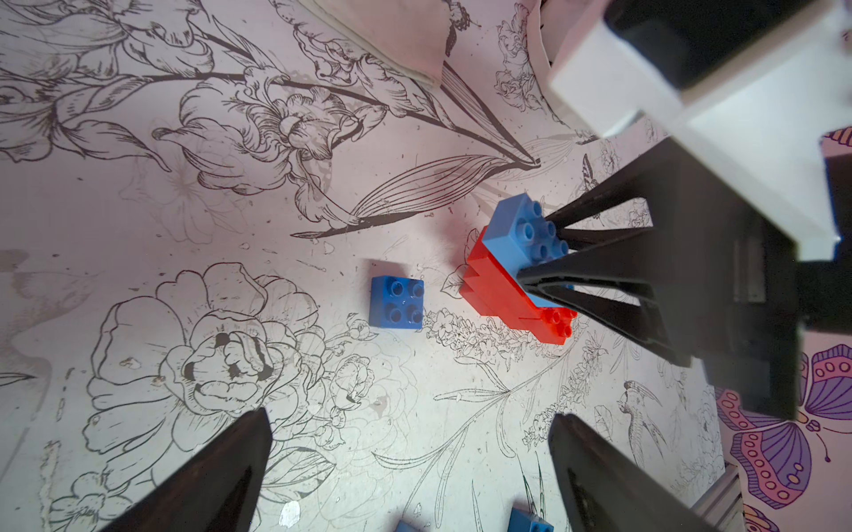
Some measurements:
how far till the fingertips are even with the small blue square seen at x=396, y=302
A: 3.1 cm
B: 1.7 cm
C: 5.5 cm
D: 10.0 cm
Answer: D
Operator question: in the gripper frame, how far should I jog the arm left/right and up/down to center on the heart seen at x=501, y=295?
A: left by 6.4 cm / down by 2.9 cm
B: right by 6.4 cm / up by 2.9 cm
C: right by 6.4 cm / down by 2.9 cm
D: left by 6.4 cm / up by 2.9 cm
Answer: C
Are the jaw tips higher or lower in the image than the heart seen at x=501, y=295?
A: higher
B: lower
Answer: B
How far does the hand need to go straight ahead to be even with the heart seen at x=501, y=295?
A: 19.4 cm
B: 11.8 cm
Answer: B
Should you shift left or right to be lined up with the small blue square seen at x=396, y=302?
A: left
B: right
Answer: A
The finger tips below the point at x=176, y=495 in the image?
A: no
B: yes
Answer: A
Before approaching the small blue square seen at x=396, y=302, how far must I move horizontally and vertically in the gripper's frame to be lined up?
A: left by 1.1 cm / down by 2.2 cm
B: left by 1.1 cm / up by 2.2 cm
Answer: A
